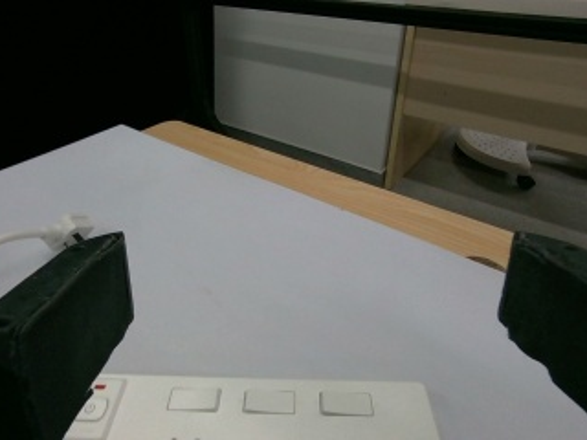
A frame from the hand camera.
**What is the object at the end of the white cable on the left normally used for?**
Connecting to a power outlet

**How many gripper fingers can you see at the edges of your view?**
Two

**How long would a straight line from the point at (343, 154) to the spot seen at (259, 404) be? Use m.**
~1.494 m

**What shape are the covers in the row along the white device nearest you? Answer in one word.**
Rectangular

